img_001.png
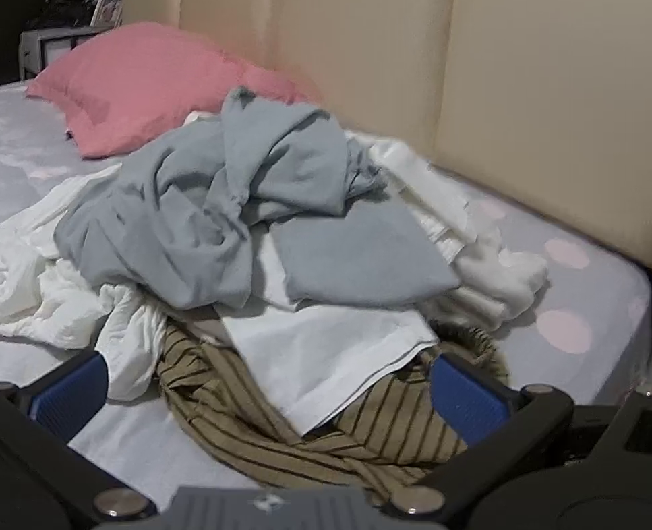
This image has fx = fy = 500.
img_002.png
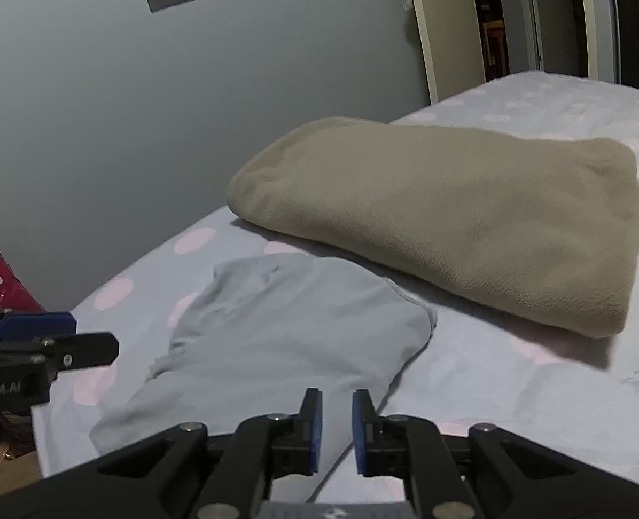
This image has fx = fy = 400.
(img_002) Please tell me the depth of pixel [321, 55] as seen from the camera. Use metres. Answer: 1.628 meters
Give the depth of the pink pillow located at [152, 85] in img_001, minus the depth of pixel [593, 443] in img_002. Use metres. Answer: 0.713 meters
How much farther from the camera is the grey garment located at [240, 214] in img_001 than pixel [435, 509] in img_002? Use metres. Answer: 0.350 meters
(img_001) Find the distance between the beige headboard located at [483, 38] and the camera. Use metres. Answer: 0.739 meters
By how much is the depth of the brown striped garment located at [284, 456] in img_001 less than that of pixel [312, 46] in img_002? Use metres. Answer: 1.261 meters
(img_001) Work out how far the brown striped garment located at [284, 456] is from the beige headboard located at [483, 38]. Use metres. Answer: 0.705 meters
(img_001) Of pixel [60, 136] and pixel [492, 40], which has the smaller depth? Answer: pixel [492, 40]
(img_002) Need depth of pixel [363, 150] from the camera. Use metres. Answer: 0.503 meters
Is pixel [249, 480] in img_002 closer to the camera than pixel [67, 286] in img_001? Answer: yep
